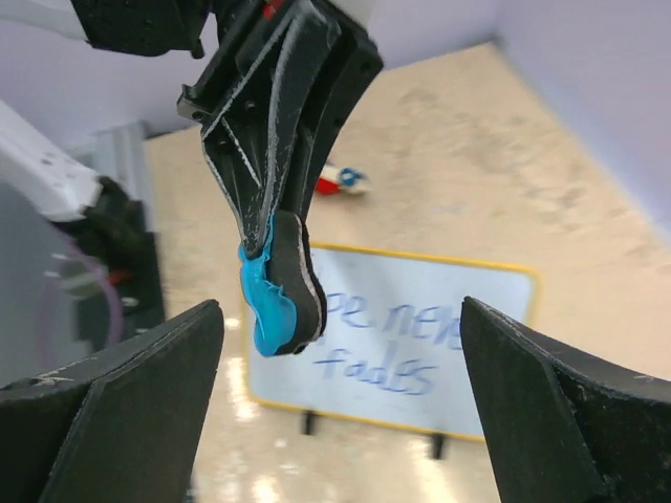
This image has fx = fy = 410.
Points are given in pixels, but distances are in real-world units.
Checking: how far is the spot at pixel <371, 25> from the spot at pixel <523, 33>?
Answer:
around 289mm
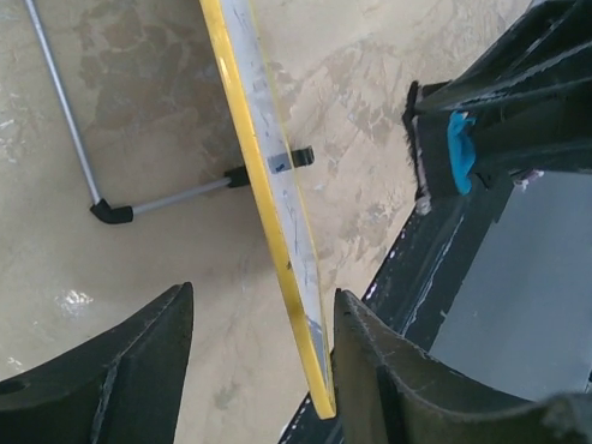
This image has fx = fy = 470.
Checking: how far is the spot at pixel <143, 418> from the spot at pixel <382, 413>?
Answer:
around 50mm
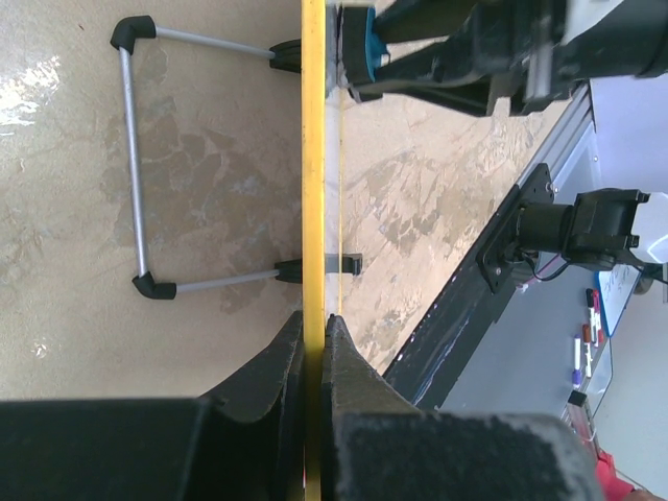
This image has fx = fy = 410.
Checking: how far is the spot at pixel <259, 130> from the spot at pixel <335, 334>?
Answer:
around 204mm
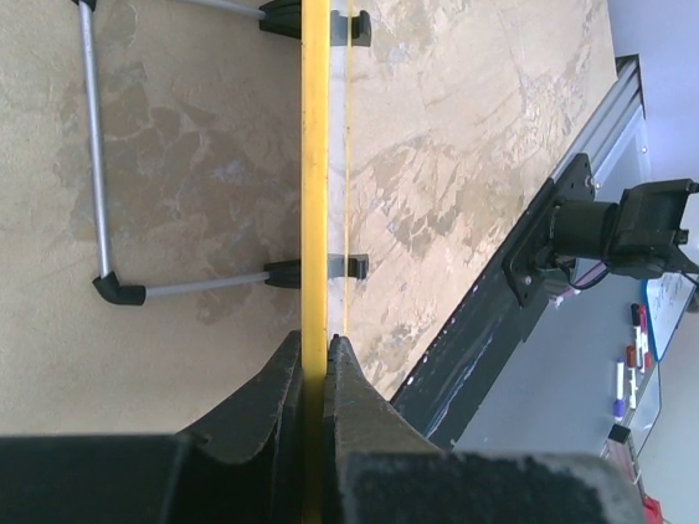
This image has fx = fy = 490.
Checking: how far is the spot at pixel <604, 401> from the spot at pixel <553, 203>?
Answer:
around 410mm
